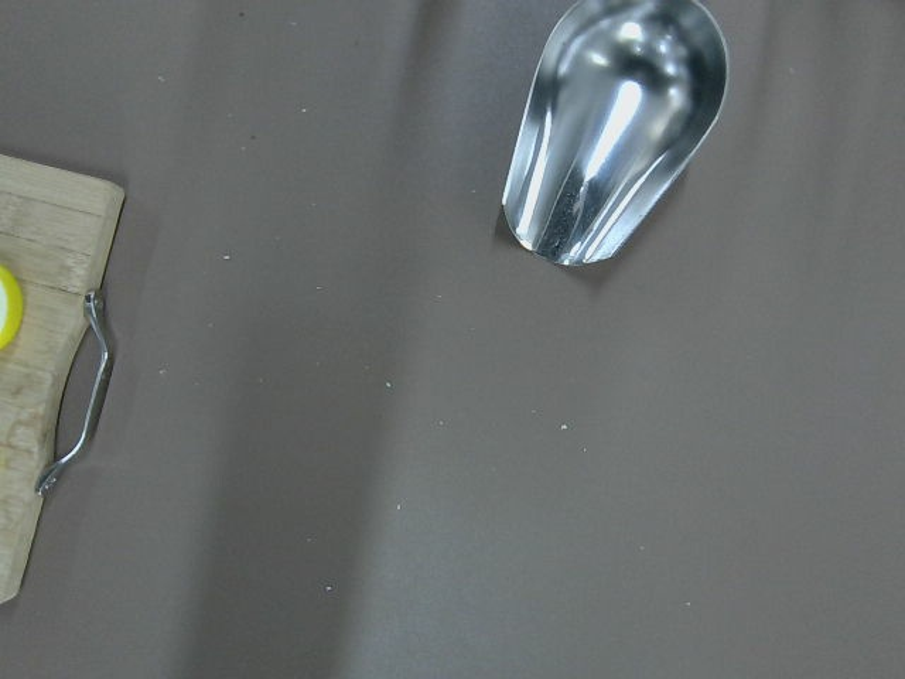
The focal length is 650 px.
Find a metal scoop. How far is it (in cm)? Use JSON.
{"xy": [627, 95], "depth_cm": 35.3}
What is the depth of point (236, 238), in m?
0.378
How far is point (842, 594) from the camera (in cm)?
37.0
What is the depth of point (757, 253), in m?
0.378
